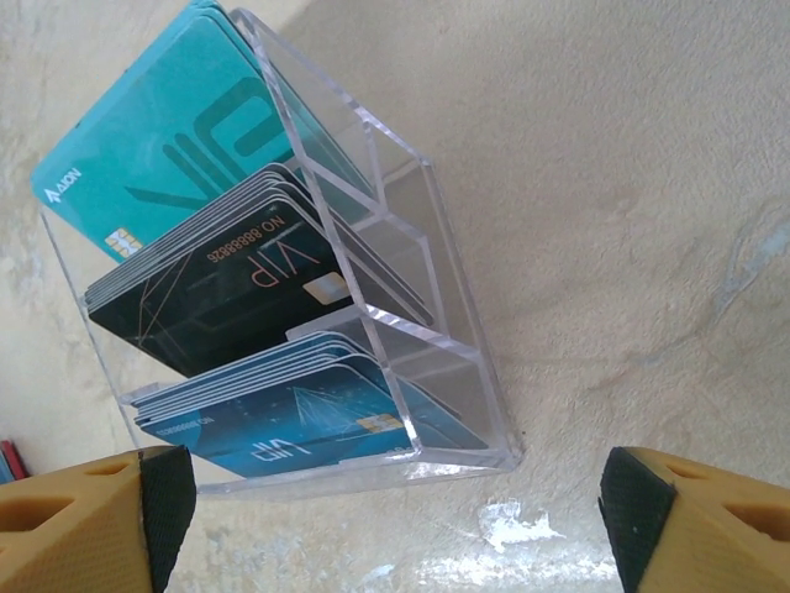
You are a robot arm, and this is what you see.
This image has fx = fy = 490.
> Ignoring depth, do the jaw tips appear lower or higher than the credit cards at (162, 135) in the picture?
lower
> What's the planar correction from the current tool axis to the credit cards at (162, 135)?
57 millimeters to the left, 54 millimeters up
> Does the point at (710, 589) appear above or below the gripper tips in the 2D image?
below
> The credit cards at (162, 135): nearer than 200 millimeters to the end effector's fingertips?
yes
